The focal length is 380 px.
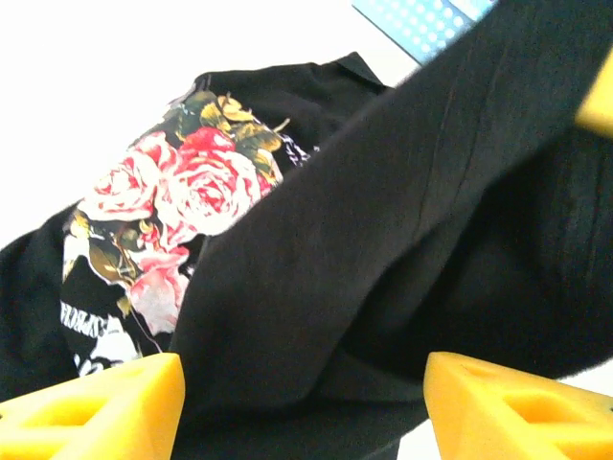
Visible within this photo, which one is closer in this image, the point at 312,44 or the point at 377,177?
the point at 377,177

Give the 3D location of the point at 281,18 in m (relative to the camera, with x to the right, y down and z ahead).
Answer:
(-0.023, -0.246, 0.433)

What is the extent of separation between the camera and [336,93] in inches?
14.98

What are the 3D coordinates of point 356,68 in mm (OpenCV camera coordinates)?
(60, -174, 401)

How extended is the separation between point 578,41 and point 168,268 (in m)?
0.23

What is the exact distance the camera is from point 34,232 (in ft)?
0.81

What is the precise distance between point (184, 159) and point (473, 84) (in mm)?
219

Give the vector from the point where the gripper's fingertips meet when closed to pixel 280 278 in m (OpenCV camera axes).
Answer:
(-0.006, -0.023, 0.004)

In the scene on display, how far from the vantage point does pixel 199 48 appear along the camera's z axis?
1.243 ft

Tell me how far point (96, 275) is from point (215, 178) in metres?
0.10

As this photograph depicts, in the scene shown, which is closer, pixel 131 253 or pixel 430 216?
pixel 430 216

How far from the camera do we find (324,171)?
8.8 cm

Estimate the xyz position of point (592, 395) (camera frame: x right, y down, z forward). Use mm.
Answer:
(53, 30, 68)

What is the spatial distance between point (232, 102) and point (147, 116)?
7.7 cm

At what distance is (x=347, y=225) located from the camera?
9.0cm

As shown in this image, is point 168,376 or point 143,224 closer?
point 168,376

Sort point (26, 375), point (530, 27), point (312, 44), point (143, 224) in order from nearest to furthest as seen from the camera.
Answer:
point (530, 27) < point (26, 375) < point (143, 224) < point (312, 44)

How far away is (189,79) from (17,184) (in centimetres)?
17.3

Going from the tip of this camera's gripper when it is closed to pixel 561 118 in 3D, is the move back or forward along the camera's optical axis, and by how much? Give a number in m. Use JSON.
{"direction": "back", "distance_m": 0.025}

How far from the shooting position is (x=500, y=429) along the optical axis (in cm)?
6.1

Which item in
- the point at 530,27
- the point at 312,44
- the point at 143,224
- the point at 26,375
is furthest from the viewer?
the point at 312,44

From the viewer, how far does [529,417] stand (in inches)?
2.86

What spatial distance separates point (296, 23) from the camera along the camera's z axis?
0.44m

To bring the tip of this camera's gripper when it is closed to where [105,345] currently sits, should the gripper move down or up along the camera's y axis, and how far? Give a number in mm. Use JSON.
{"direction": "down", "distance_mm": 27}

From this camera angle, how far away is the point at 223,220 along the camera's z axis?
25.9 centimetres

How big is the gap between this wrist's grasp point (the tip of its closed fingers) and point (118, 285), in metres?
0.17

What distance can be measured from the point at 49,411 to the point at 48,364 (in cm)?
17.2
